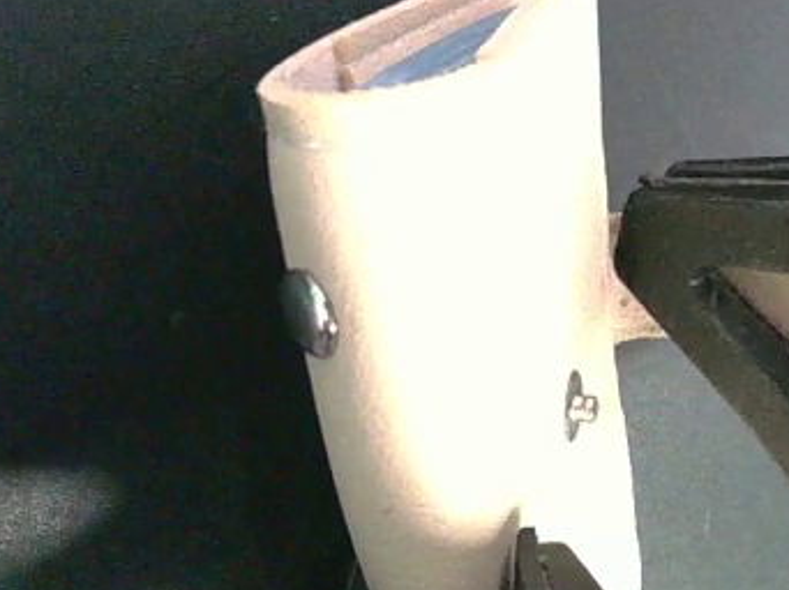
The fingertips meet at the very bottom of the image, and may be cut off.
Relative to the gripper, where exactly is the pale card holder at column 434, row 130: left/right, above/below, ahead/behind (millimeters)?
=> Left 1 millimeter, up 50 millimeters, back 0 millimeters.
